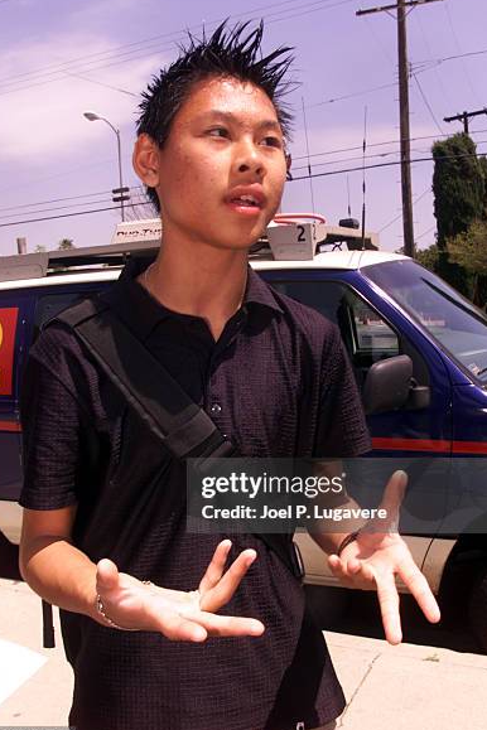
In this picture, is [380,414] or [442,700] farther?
[380,414]

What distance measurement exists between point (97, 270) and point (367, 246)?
6.10 feet

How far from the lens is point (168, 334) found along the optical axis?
4.84 ft

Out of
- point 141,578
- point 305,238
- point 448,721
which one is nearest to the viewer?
point 141,578

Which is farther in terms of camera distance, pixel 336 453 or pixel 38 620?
pixel 38 620

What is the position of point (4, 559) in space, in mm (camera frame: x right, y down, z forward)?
(-1653, 1343, 5342)

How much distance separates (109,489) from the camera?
136cm

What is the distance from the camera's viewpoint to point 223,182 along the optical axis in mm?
1422

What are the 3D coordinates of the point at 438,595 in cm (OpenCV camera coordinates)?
(102, 121, 404)

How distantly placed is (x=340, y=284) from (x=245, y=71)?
2.54m

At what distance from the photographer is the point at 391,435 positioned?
3747mm

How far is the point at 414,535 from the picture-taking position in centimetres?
374

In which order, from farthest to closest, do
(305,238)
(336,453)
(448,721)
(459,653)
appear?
(305,238) → (459,653) → (448,721) → (336,453)

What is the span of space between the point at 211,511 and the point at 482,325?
329cm

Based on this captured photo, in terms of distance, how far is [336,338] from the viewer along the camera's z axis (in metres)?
1.59

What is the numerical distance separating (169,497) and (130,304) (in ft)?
1.27

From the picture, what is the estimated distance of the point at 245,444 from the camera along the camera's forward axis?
4.64ft

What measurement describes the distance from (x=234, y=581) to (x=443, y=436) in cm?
265

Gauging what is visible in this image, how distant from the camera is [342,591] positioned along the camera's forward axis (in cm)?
476

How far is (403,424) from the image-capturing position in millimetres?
3733

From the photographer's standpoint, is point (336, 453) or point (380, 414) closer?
point (336, 453)

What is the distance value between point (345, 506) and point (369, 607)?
11.1 feet

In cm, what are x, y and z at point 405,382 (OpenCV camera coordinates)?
(74, 8, 353)
